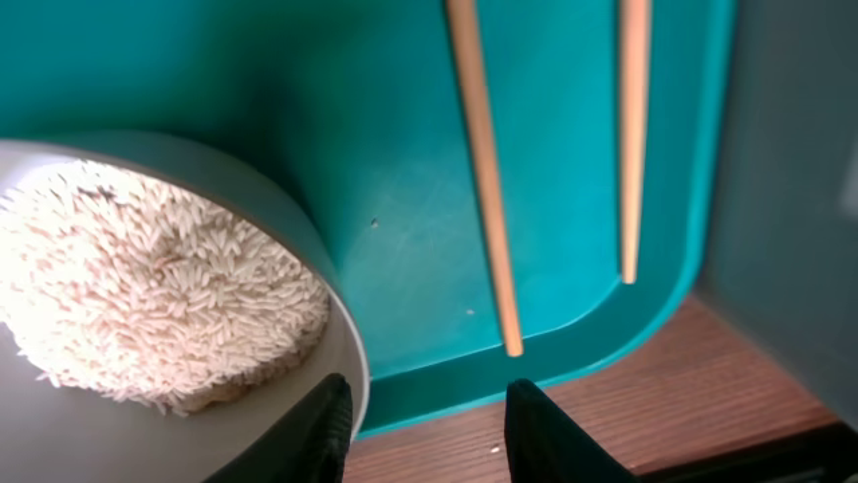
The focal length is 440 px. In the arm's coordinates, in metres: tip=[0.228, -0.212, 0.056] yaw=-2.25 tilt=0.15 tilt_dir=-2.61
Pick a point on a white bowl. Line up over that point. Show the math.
White bowl: at (75, 436)
Spot straight below the gripper: (403, 256)
Gap right in the image ≈ -0.106 m
Gap up in the image ≈ -0.043 m
Image right, in the arm's axes = (cos(yaw), sin(yaw)) = (cos(-2.25), sin(-2.25)) = (-0.628, -0.778)
Image up, in the arm's axes = (-sin(yaw), cos(yaw)) = (0.778, -0.628)
Move = gap right × image right + gap up × image up = -0.106 × (-0.628, -0.778) + (-0.043) × (0.778, -0.628) = (0.033, 0.109) m
Goal = tip + move = (0.228, -0.212) + (0.033, 0.109) = (0.261, -0.103) m
Length of the move = √(0.033² + 0.109²) = 0.114 m
Lined up before moving (within 0.02 m)? 0.114 ≥ 0.02, so no
